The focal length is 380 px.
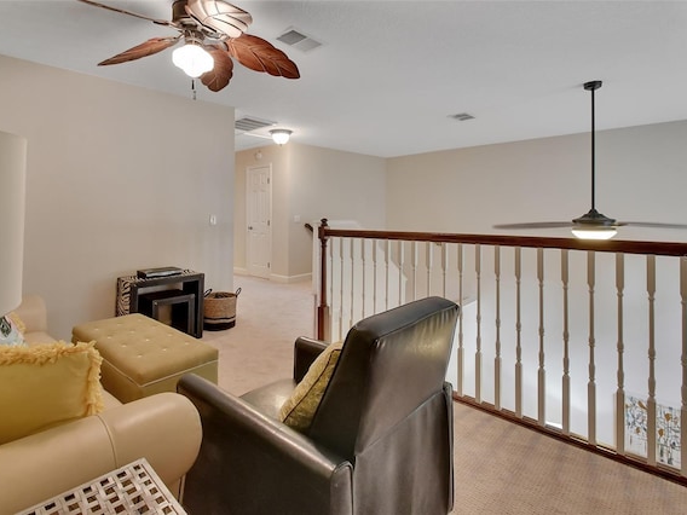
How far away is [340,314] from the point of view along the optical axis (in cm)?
317

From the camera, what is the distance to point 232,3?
210cm

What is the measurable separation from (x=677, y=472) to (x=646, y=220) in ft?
13.7

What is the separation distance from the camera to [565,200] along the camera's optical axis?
543 centimetres

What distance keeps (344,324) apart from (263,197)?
3957mm

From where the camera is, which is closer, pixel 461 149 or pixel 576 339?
pixel 576 339

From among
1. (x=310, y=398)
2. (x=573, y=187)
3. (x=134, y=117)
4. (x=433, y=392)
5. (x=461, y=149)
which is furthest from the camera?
(x=461, y=149)

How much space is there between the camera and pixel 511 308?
4.99m

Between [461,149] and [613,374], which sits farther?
[461,149]

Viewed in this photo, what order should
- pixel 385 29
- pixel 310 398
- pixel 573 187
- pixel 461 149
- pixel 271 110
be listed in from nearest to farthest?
pixel 310 398 < pixel 385 29 < pixel 271 110 < pixel 573 187 < pixel 461 149

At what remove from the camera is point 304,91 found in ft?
11.7

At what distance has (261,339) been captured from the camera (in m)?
3.58

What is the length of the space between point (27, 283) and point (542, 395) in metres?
3.75

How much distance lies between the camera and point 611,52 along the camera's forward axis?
8.95ft

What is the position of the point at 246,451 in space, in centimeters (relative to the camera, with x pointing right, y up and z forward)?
(-28, -56, 108)

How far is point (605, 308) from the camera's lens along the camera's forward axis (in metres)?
4.60

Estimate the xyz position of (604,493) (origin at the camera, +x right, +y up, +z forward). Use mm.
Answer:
(1089, -989, 1589)

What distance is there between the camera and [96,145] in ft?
10.7

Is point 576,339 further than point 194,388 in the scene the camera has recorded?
Yes

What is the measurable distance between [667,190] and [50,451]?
6.10m

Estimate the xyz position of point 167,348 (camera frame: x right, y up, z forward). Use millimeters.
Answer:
(-965, -500, 2057)

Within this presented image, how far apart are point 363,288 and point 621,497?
1.87 metres

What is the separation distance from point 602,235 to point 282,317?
3.28m
